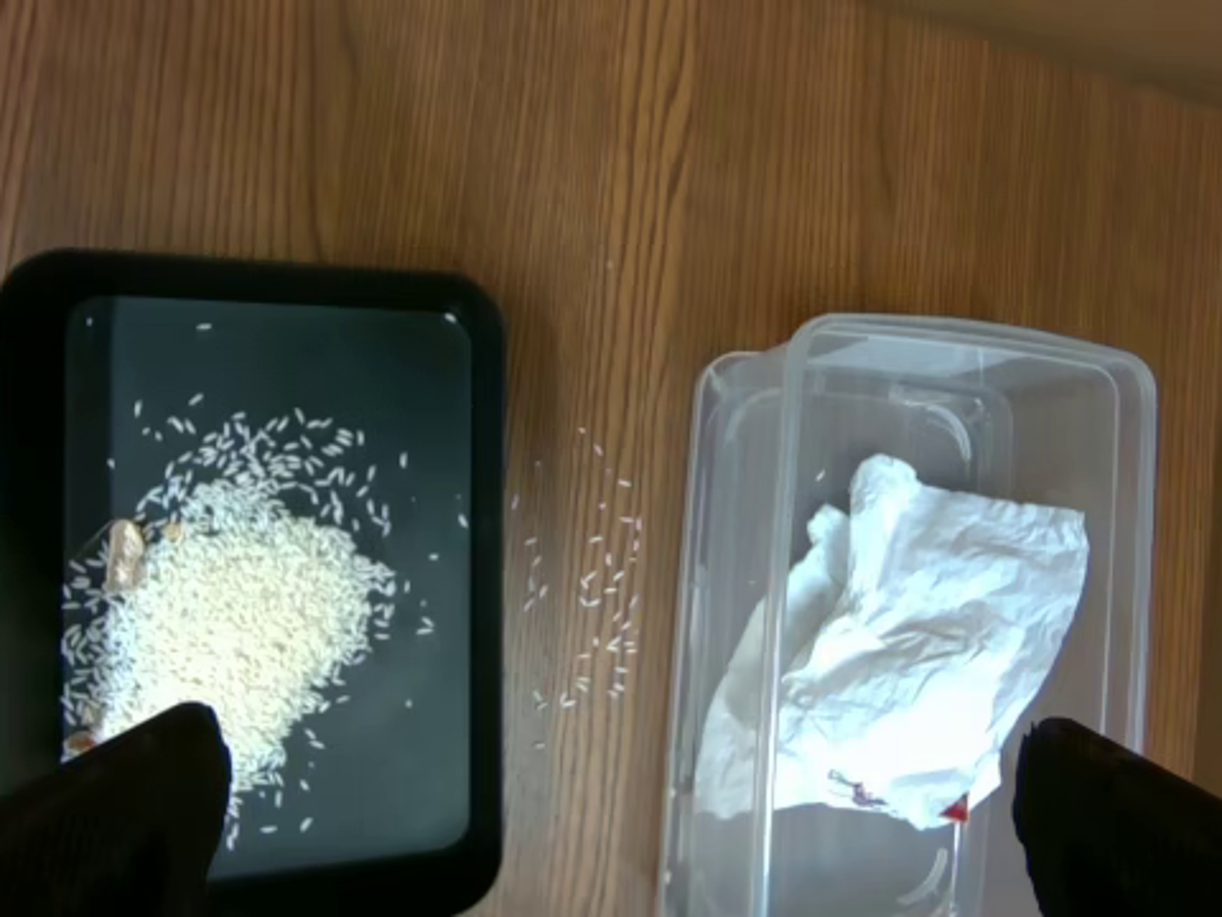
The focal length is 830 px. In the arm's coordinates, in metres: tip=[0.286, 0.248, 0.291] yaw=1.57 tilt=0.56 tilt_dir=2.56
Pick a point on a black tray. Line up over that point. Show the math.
Black tray: at (365, 347)
Spot straight below the gripper: (413, 535)
Gap right in the picture ~ -0.021 m
Gap up in the picture ~ 0.085 m
Picture right, in the arm's axes = (cos(yaw), sin(yaw)) = (cos(1.57), sin(1.57)) = (0.001, 1.000)
Picture up, in the arm's axes = (-sin(yaw), cos(yaw)) = (-1.000, 0.001)
Move = gap right * picture right + gap up * picture up = -0.021 * (0.001, 1.000) + 0.085 * (-1.000, 0.001) = (-0.085, -0.021) m
Goal = tip + move = (0.286, 0.248) + (-0.085, -0.021) = (0.201, 0.227) m
Distance to move = sqrt((-0.085)**2 + (-0.021)**2) = 0.088 m
Lined up before moving (within 0.02 m)? 0.088 >= 0.02, so no
